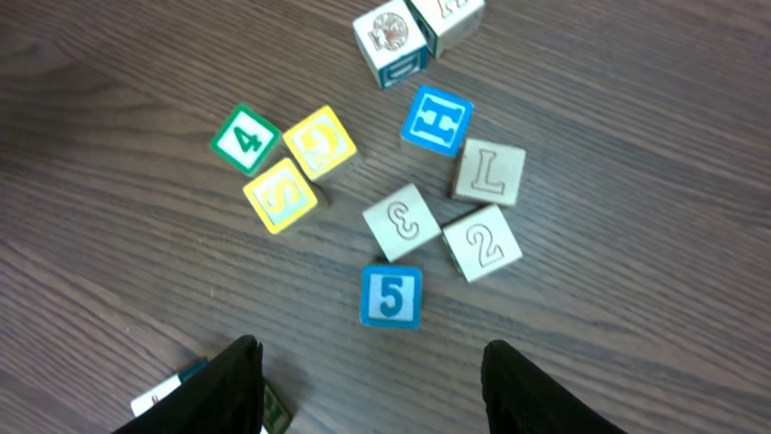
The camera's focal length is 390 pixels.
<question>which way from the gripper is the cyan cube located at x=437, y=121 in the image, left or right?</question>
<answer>right</answer>
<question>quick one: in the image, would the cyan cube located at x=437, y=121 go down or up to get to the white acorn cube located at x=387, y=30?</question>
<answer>up</answer>
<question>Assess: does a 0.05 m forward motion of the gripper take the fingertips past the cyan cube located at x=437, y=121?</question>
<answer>no</answer>
